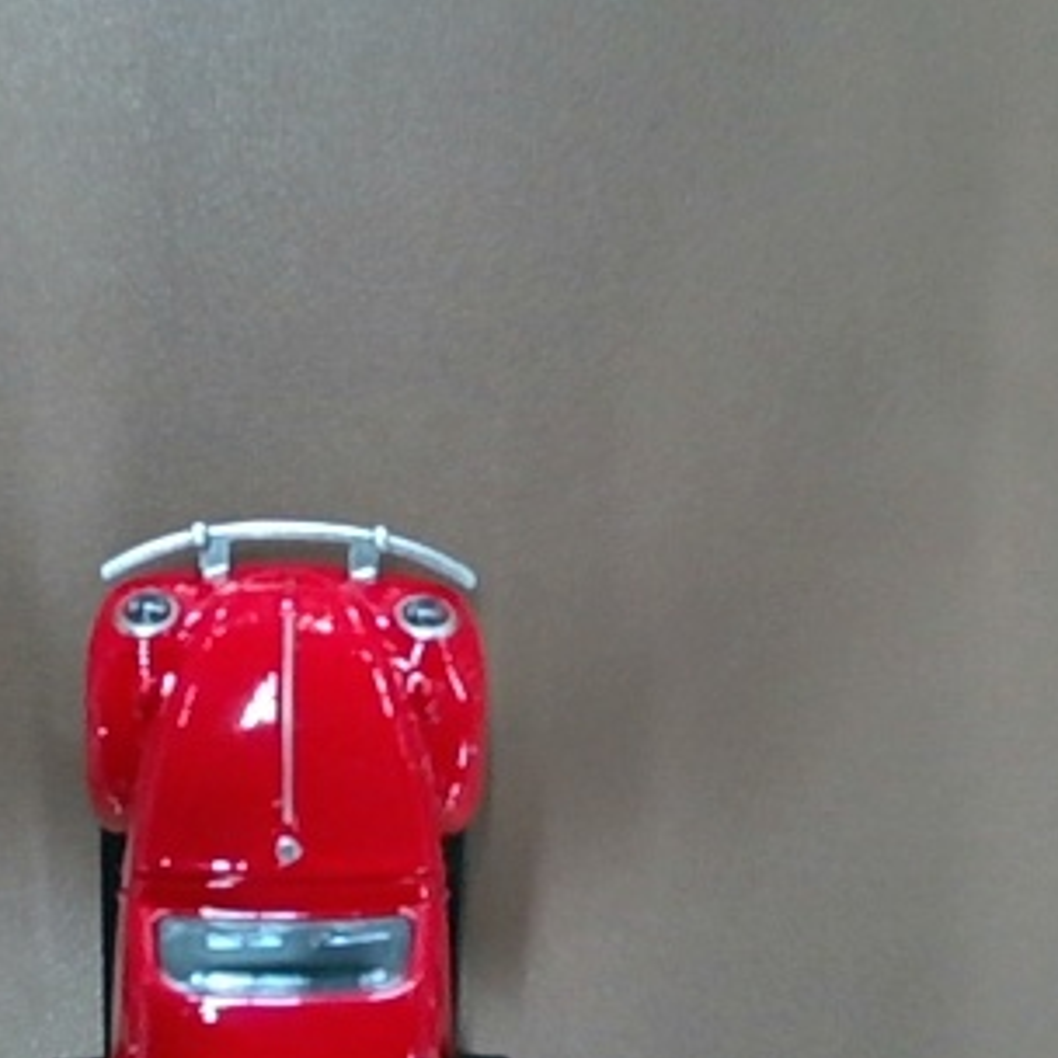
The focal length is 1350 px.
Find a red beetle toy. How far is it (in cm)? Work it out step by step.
Location: (287, 711)
Opposite edges: (109, 974), (454, 974)
Size in the image = 454 - 109 = 345 px
Physical size: about 3.6 cm
Depth = focal length * physical size / size in the image = 1350 * 3.6 / 345 = 14.1 cm
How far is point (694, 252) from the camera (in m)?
0.160
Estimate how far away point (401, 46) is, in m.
0.155
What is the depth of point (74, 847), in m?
0.168
